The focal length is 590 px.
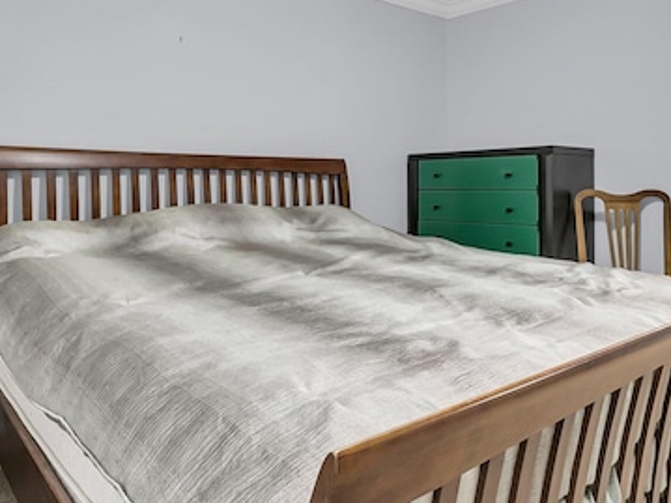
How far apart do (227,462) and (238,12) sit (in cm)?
284

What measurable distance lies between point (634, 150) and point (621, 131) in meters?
0.14

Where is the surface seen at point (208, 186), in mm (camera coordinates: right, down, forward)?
(-657, -342, 3006)

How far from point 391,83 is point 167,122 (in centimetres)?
170

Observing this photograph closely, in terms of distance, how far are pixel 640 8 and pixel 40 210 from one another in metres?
3.36

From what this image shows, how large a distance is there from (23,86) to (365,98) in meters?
2.07

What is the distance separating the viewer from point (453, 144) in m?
4.36

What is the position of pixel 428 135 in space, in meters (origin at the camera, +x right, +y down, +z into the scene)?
(0.68, -0.85, 4.26)

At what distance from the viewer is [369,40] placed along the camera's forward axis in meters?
3.78

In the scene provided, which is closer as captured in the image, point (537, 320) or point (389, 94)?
point (537, 320)

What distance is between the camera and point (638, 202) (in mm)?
3322

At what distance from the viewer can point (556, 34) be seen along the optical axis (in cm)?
370

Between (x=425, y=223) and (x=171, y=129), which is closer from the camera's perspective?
(x=171, y=129)

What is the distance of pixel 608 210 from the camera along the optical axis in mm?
3294

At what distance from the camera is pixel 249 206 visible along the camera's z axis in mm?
2704

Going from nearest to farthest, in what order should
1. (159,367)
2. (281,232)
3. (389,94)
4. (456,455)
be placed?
1. (456,455)
2. (159,367)
3. (281,232)
4. (389,94)

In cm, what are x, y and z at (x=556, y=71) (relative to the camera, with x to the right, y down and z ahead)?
(141, -115, 375)

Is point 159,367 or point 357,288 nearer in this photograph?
point 159,367

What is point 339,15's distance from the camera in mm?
3597

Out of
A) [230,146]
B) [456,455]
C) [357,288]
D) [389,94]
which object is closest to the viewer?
[456,455]

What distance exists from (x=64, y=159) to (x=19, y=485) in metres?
1.43

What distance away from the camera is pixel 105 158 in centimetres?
263

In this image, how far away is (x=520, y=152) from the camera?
3418 mm
